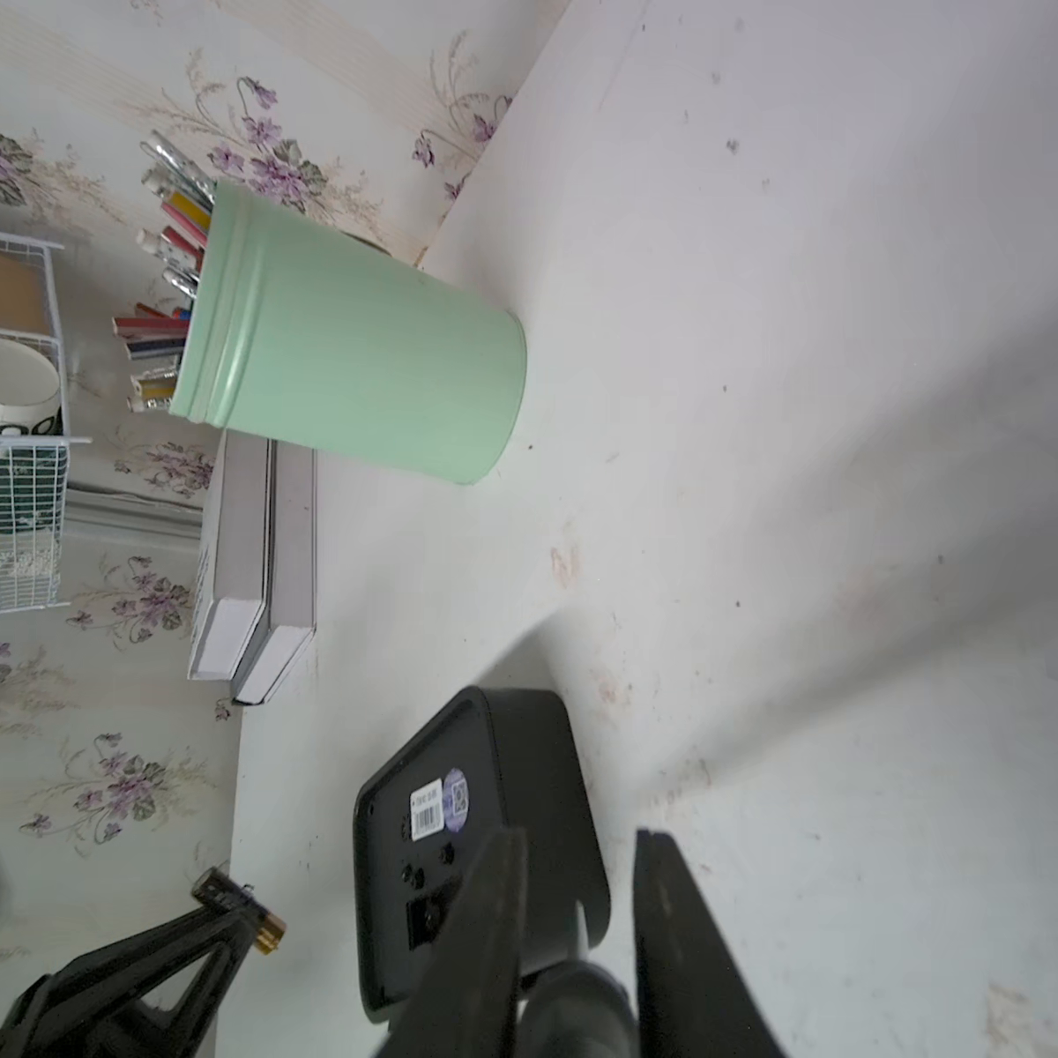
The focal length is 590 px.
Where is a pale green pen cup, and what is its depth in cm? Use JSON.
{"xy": [344, 354], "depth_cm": 27.8}
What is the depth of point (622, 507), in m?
0.252
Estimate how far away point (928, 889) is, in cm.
14.4
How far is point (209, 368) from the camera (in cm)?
25.5
